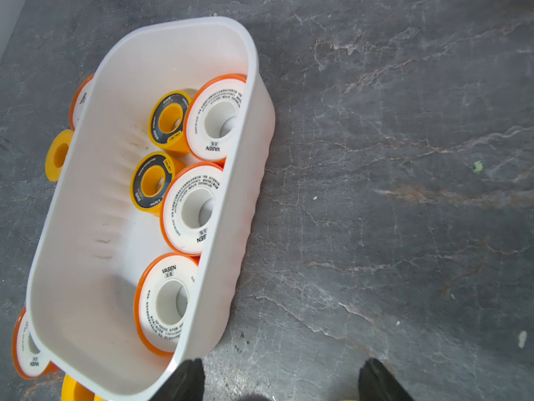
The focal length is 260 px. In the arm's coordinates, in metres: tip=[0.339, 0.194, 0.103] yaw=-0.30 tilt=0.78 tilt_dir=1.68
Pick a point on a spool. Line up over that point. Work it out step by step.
Spool: at (216, 103)
Spot straight below the gripper: (331, 334)
Offset right in the picture ≈ -0.085 m
Offset up in the picture ≈ 0.169 m
Picture right, in the arm's axes = (cos(yaw), sin(yaw)) = (cos(-0.30), sin(-0.30)) = (0.955, -0.296)
Picture up, in the arm's axes = (-sin(yaw), cos(yaw)) = (0.296, 0.955)
Move = offset right × picture right + offset up × picture up = -0.085 × (0.955, -0.296) + 0.169 × (0.296, 0.955) = (-0.031, 0.187) m
Goal = tip + move = (0.339, 0.194) + (-0.031, 0.187) = (0.308, 0.381) m
Distance to move = √((-0.031)² + 0.187²) = 0.190 m
Lined up to begin with (within 0.02 m)? 0.190 ≥ 0.02, so no
